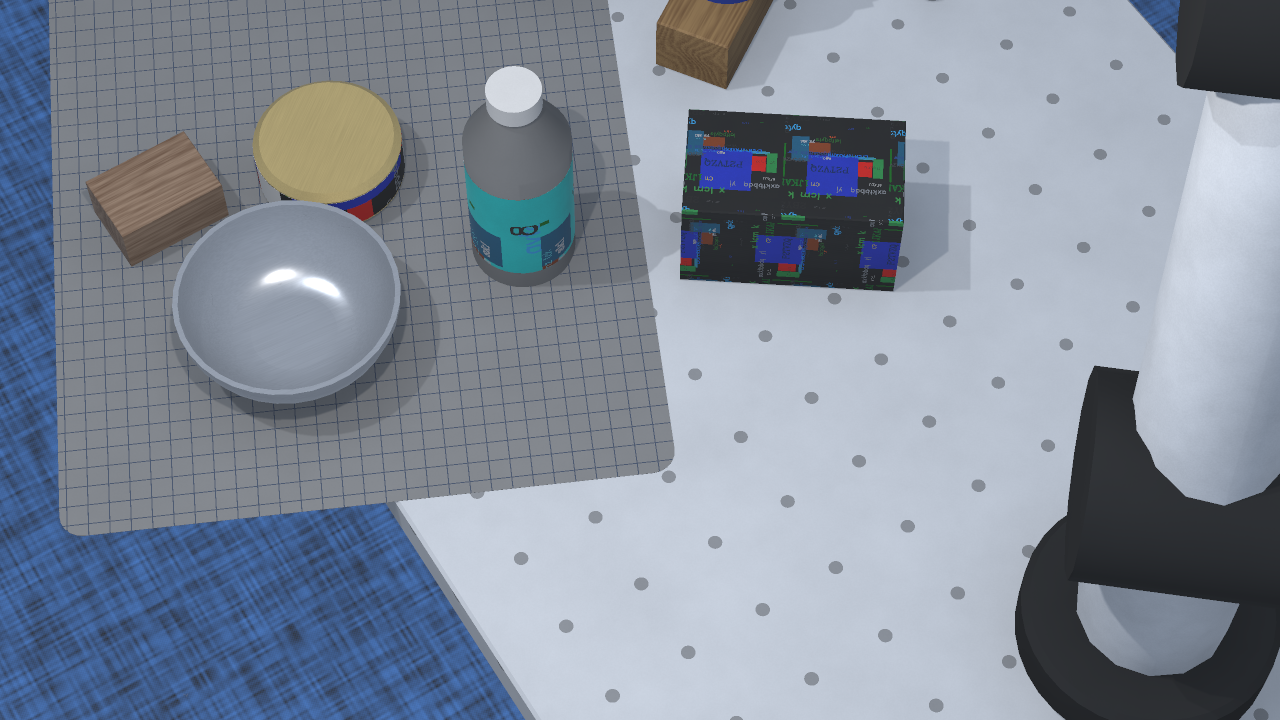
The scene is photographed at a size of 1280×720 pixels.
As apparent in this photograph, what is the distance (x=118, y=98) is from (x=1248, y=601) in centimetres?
72.9

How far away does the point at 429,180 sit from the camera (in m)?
1.58

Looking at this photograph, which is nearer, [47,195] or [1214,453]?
[1214,453]

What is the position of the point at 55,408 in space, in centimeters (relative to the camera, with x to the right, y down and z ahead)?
(-52.1, 4.3, 243.0)

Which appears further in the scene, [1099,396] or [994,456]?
[994,456]

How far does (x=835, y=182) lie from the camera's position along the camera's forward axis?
149.3 cm

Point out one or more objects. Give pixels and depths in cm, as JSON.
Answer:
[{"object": "bottle", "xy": [519, 181], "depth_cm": 145.2}, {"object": "box", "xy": [792, 200], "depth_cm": 148.7}]

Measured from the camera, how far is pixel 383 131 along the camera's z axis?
155.4 centimetres

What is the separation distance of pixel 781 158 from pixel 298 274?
0.28 m

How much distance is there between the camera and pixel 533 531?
4.811 feet

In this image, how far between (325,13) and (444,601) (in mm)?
811

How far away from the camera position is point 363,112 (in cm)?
156.1

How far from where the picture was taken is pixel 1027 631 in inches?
55.21

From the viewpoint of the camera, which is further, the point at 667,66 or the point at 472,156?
the point at 667,66

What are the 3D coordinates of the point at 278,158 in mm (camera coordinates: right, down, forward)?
(-205, -114, 1545)

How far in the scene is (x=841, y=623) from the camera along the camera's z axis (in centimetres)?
143.9

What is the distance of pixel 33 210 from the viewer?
253.6 cm

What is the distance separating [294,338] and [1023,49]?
0.47 meters
